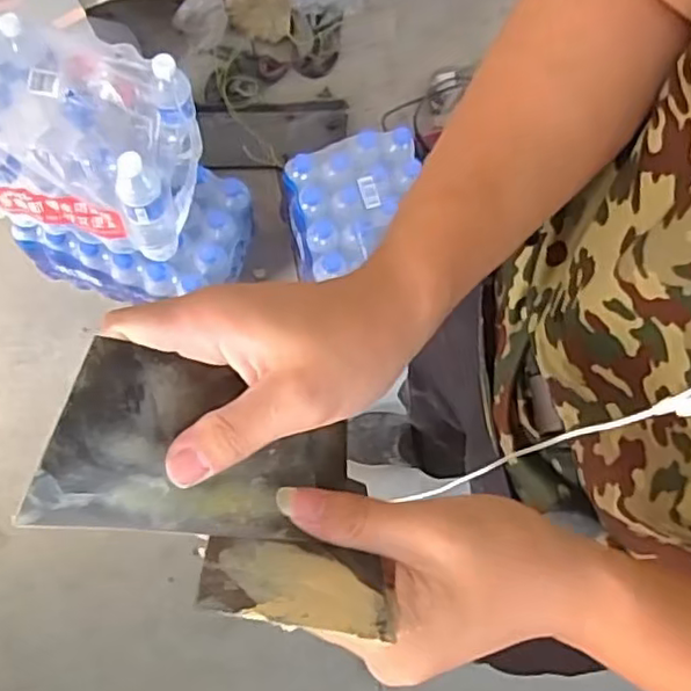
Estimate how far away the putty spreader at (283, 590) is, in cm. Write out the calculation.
Edges: (200, 569), (393, 597)
True span ~ 7.6 cm
Span in the image = sqrt((393 - 200)**2 + (597 - 569)**2) = 195 px
Focal length ~ 720 px
Distance from the camera = focal length * true span / span in the image = 720 * 7.6 / 195 = 28.1 cm
